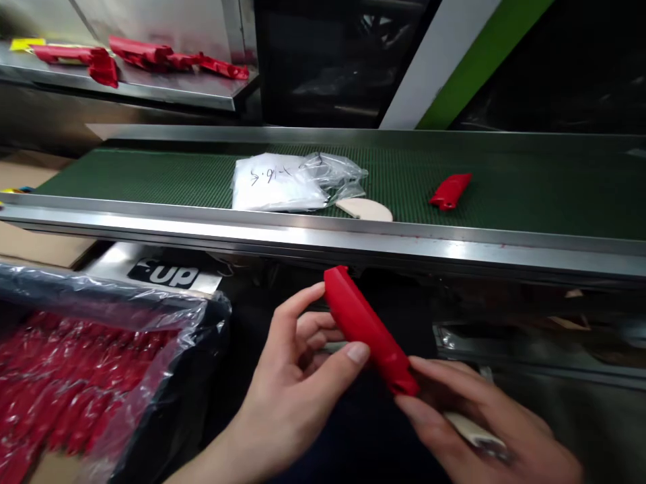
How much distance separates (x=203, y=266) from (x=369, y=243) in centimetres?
44.6

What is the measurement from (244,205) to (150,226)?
16.3cm

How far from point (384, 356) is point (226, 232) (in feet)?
0.912

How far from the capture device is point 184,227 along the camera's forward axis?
328mm

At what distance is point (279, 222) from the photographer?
32.4cm

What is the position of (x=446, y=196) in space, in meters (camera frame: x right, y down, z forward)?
(0.191, -0.094, 0.359)

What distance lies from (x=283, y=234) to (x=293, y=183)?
12.0 centimetres

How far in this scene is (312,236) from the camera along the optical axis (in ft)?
1.045

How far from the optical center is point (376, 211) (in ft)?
1.124

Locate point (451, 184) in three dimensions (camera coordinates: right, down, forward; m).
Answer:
(0.210, -0.125, 0.379)

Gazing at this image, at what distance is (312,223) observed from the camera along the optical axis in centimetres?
32.6

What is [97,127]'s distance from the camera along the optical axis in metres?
0.468

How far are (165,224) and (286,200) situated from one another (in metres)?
0.207

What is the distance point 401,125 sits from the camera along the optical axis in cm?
51.6

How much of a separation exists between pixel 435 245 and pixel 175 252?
0.615 meters

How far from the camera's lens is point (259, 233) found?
31.3 cm

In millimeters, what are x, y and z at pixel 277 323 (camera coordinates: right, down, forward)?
(-34, 80, 155)

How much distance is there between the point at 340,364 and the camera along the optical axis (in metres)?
0.136
